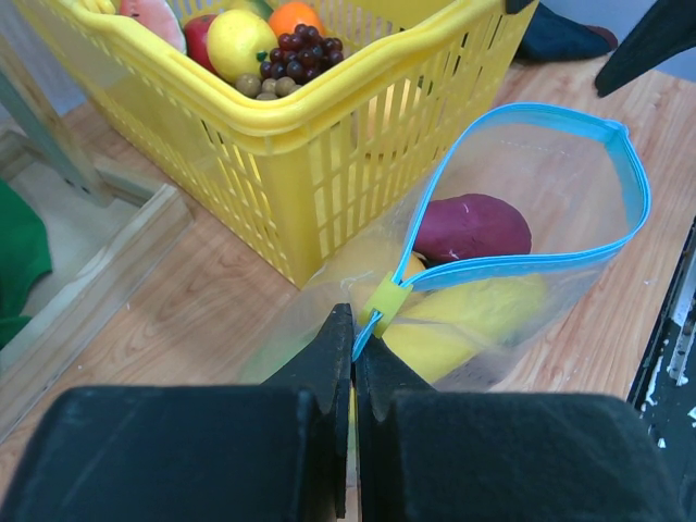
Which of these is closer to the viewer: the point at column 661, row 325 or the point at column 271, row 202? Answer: the point at column 271, row 202
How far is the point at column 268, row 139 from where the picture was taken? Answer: 18.7 cm
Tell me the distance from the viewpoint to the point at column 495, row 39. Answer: 31.5 cm
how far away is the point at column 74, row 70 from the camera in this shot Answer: 40.3 cm
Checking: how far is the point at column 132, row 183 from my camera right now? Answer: 41.7 cm
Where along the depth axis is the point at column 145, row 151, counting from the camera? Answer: 46.0 cm
